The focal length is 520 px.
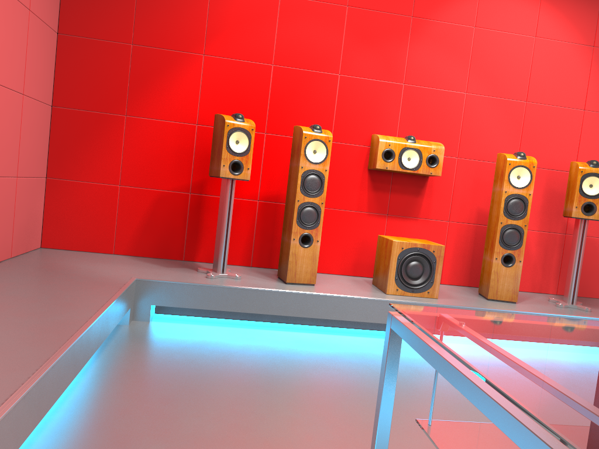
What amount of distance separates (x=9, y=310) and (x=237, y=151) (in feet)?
5.29

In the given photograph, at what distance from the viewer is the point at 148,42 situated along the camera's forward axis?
366 centimetres

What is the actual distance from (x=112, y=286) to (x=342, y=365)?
128 cm

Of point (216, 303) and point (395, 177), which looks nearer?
point (216, 303)

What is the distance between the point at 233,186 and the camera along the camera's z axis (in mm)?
3325

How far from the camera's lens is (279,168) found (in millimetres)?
3860

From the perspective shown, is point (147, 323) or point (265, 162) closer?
point (147, 323)

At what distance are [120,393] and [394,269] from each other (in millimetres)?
1936

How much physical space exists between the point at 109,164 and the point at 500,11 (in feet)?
10.3

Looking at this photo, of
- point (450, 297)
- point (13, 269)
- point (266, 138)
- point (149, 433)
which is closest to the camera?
point (149, 433)

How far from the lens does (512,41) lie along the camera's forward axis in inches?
158

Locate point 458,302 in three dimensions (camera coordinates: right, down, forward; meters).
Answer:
(1.05, 0.51, 3.41)

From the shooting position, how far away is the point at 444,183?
13.2 ft

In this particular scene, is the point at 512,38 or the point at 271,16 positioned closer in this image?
the point at 271,16

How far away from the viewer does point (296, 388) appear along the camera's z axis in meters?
2.29

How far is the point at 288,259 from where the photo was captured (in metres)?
3.37

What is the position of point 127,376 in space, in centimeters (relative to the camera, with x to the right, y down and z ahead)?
(-73, 65, 221)

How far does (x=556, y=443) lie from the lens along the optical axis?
47 centimetres

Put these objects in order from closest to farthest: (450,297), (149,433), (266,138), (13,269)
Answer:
(149,433) < (13,269) < (450,297) < (266,138)

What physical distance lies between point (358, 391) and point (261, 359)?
545 millimetres

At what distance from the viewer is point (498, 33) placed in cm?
399

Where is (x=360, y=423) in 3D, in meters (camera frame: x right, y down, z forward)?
(0.23, 0.77, 2.01)

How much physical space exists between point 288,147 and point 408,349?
1690 mm
